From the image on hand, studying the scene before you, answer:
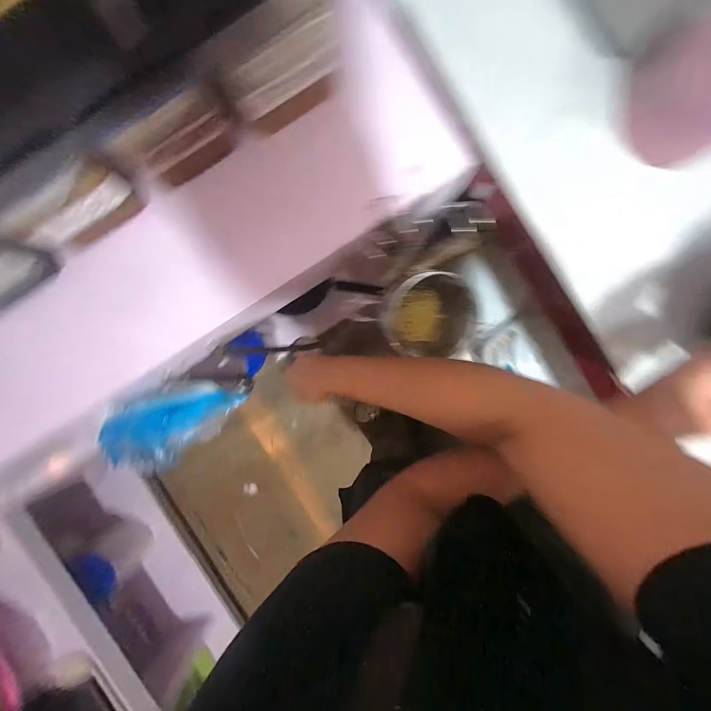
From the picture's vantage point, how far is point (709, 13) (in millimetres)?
301

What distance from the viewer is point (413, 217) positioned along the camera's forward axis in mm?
378

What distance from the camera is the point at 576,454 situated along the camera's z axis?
213 mm

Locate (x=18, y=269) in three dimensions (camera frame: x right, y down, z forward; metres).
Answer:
(-0.376, -0.096, 0.366)

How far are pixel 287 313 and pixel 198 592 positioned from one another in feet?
3.697

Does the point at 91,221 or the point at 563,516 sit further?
the point at 91,221

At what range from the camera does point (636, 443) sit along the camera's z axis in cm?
19.7

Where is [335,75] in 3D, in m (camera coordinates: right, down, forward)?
(-0.022, -0.301, 0.353)

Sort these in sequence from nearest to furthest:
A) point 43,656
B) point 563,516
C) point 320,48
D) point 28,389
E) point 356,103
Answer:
point 563,516 < point 320,48 < point 356,103 < point 28,389 < point 43,656

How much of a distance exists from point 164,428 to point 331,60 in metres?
0.529

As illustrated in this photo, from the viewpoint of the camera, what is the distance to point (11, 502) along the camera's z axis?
68.4 cm

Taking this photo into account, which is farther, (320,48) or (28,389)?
(28,389)

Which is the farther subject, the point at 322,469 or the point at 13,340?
the point at 322,469

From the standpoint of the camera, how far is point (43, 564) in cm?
78.8

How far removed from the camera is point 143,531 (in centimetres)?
115.8

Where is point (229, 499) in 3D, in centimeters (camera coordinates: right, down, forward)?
(-51.2, 58.4, 132.6)

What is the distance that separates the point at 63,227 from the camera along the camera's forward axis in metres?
0.346

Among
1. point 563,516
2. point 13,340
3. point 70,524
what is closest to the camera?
point 563,516

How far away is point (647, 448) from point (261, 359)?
0.868 m

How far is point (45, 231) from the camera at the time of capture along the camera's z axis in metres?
0.338

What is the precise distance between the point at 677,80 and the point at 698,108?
35 millimetres

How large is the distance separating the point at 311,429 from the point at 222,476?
0.427 m

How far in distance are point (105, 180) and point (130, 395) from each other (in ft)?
0.961
